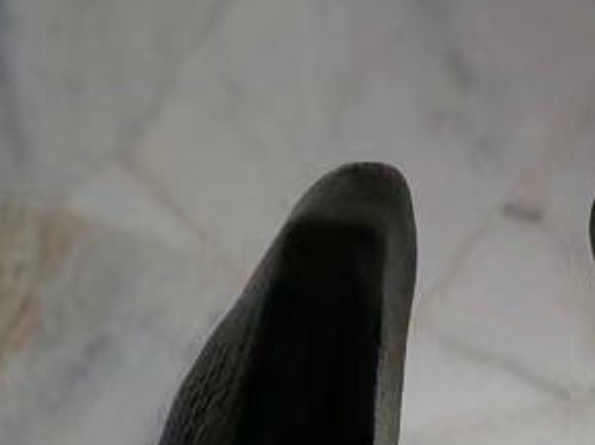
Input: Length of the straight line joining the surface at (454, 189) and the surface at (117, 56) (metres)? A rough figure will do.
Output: 0.37 metres
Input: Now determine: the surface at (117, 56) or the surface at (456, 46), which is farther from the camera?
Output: the surface at (117, 56)
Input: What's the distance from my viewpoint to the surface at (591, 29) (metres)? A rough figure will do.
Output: 0.62 metres
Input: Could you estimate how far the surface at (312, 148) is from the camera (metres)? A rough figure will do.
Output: 0.75 metres
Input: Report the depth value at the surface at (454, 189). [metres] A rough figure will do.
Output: 0.69 metres
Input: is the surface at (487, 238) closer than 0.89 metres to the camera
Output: yes
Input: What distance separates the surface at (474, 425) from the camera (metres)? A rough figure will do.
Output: 0.71 metres
